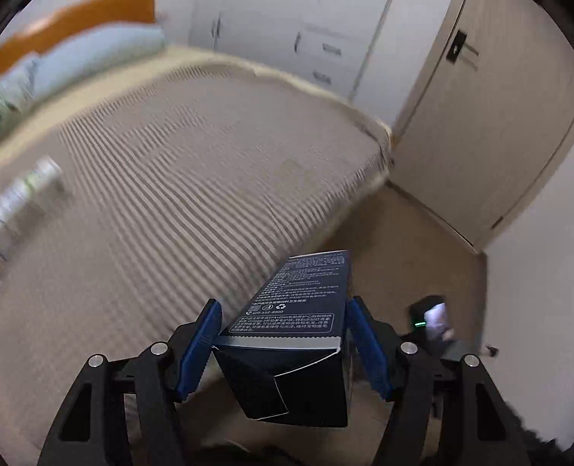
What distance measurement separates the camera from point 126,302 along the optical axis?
0.20 m

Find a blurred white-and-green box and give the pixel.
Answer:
(17, 204)

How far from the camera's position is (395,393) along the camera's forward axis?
0.181 feet

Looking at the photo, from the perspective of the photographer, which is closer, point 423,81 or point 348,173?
point 348,173

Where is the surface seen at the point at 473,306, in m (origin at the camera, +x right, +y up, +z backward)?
(1.029, -0.386, -0.950)

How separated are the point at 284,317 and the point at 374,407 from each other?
0.77 metres

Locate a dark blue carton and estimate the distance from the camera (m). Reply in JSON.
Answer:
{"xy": [299, 330], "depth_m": 0.094}

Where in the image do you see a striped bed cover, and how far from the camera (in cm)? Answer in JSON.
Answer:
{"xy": [179, 170], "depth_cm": 35.9}

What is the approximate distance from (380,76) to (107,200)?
1399 millimetres

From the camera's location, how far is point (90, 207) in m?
0.27

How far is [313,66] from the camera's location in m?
1.22

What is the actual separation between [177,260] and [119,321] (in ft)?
0.33

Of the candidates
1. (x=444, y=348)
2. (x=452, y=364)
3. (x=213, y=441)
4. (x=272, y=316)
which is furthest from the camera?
(x=213, y=441)

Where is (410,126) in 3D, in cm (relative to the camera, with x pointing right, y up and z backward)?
(71.0, 62.1, -112.5)

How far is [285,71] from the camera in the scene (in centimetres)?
133.4

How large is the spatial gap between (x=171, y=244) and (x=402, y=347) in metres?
0.27

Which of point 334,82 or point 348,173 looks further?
point 334,82

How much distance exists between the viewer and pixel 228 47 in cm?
141.4

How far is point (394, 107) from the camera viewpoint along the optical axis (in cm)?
112.4

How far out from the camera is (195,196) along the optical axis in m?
0.33
